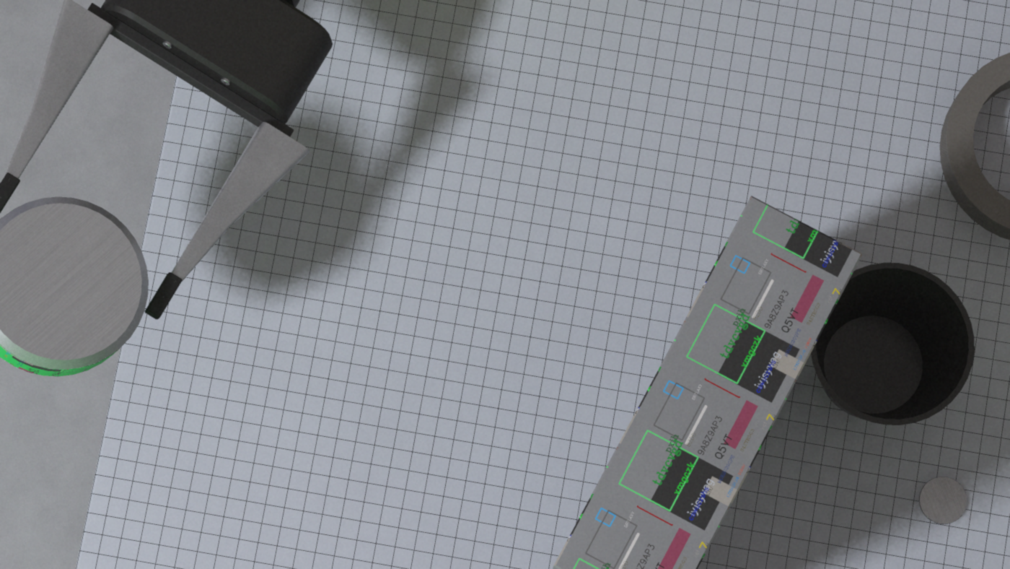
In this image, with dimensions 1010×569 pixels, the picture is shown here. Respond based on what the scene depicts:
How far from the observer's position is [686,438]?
115.1cm

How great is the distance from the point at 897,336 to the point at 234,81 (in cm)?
38.8

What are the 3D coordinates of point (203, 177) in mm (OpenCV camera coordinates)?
(-166, -58, 1460)

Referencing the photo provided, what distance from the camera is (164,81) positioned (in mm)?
2313

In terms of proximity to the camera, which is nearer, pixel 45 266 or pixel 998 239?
pixel 45 266

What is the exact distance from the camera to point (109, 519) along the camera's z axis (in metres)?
1.426

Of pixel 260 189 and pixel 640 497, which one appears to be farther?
pixel 260 189

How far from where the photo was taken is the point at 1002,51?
147.2 cm

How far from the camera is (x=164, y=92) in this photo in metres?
2.311

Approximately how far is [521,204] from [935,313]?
0.763 feet

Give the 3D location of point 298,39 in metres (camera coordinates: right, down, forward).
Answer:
(-0.104, -0.124, 1.340)

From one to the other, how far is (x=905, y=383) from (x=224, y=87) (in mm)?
401

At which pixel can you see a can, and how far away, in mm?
[67, 286], 1287 mm

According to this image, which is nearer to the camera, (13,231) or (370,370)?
(13,231)

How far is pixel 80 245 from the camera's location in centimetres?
129.2

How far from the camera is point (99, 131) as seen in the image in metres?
2.305

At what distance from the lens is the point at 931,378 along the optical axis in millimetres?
1416

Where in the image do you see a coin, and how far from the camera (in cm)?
(943, 500), 142.5 cm

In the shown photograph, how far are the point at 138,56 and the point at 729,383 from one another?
1258 mm
